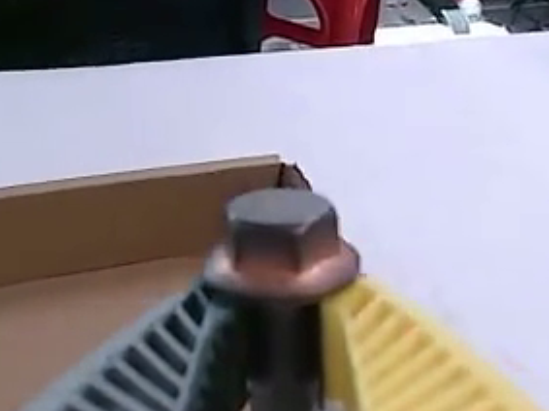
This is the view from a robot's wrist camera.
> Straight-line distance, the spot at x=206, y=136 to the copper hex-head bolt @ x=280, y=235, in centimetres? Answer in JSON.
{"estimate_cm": 31.3}
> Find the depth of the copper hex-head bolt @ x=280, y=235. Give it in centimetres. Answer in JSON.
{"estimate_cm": 11.6}
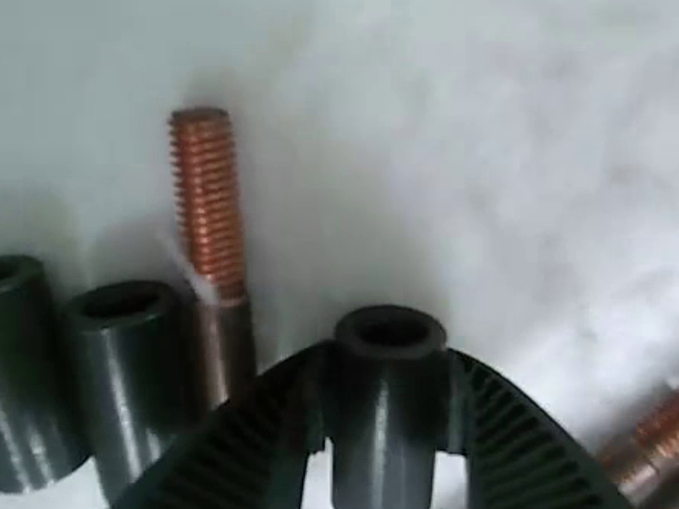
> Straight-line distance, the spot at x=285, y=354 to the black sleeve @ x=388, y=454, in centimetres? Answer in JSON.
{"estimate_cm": 2.7}
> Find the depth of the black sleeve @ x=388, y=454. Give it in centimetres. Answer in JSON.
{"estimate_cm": 11.2}
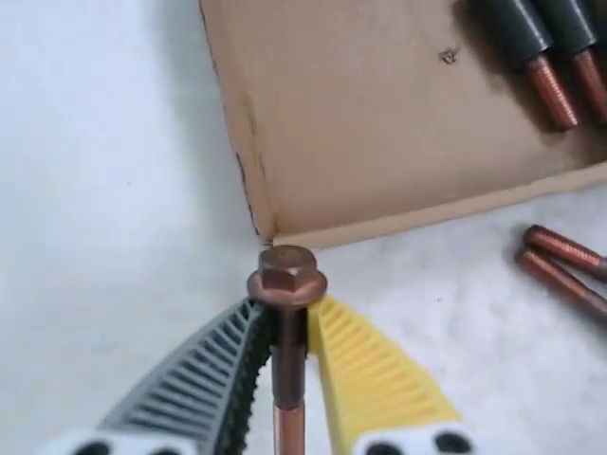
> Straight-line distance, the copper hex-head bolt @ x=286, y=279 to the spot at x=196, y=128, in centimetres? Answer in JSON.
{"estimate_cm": 11.1}
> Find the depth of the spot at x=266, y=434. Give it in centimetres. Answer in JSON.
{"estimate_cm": 17.7}
